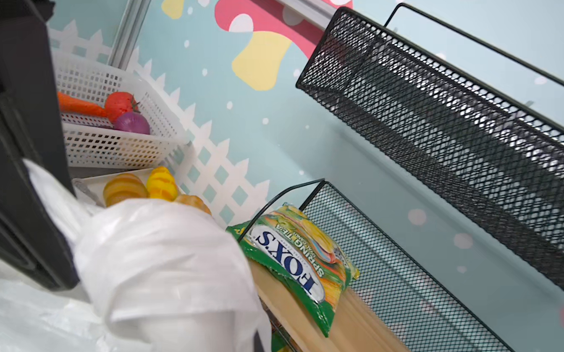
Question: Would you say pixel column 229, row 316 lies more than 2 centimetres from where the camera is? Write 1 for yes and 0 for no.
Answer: 1

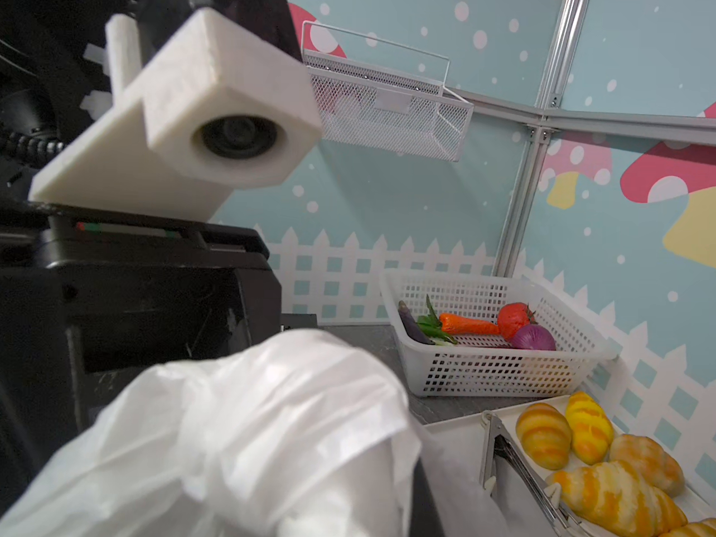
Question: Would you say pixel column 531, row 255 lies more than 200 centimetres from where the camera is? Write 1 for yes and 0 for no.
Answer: 0

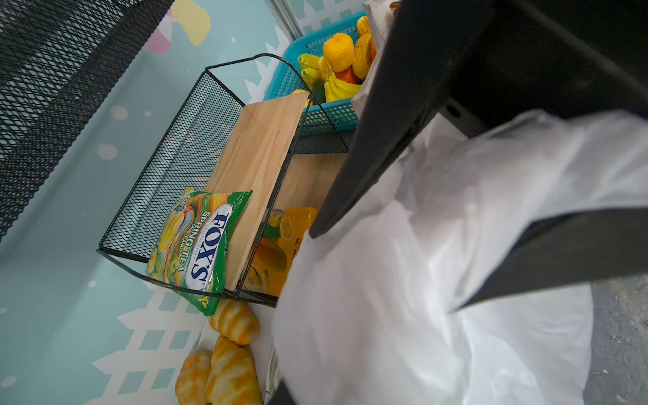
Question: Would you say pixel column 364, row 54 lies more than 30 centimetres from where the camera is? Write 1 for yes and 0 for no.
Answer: 1

